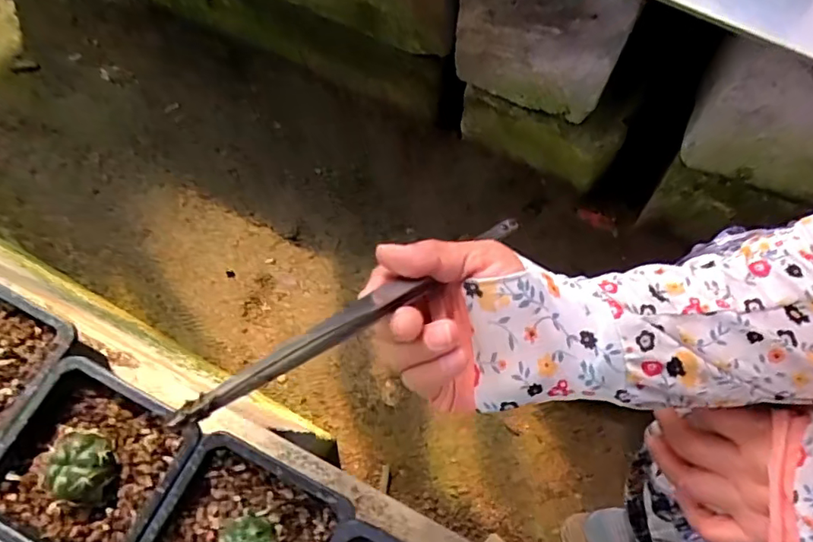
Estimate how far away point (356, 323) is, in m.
0.28
